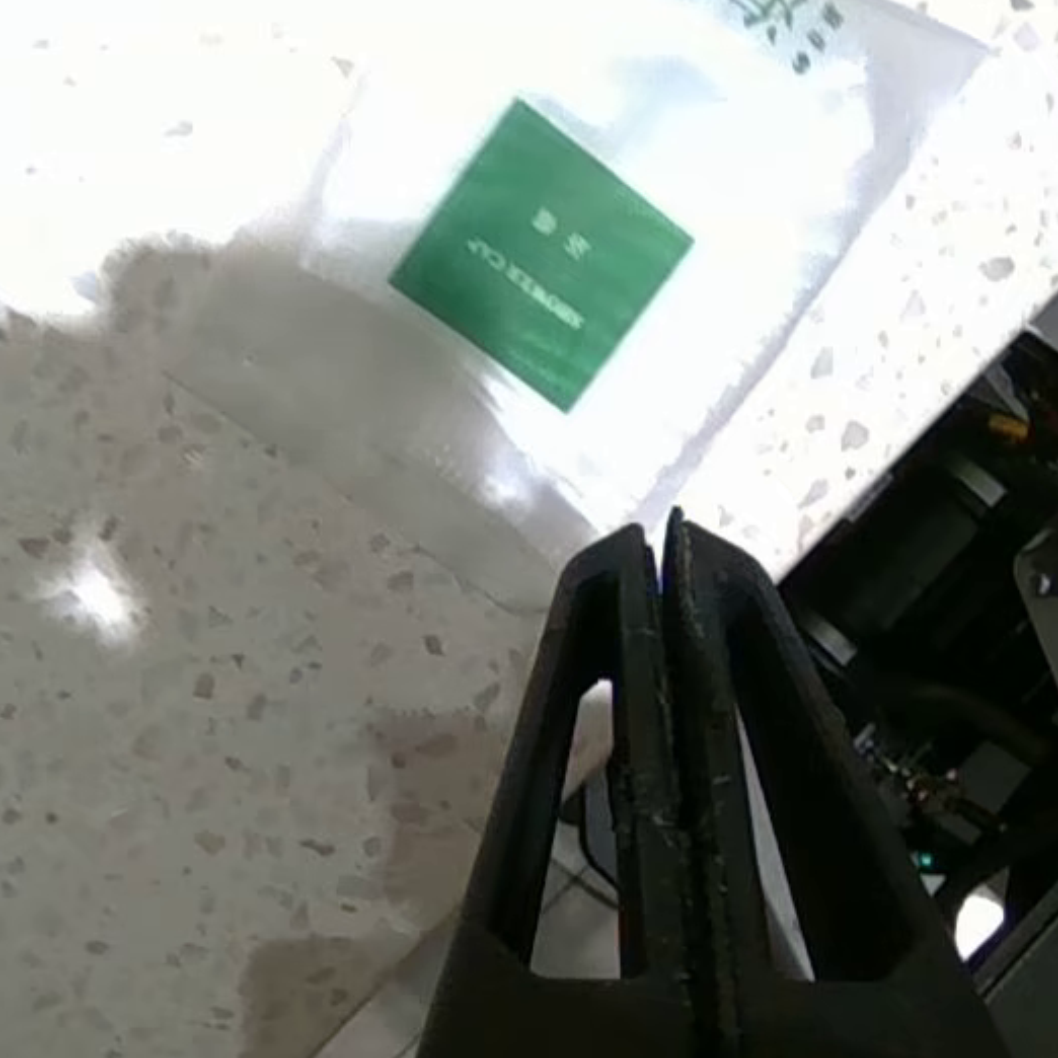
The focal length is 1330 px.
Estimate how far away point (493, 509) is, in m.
0.18
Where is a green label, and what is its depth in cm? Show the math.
Location: (544, 254)
Opposite edges: (451, 189), (633, 321)
Apparent span = √((633 − 451)² + (321 − 189)²) = 225 px
True span ≈ 2.8 cm
Distance = focal length × true span ÷ apparent span = 1330 × 2.8 ÷ 225 = 16.6 cm
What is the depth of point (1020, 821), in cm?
32.2
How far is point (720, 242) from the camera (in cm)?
16.8
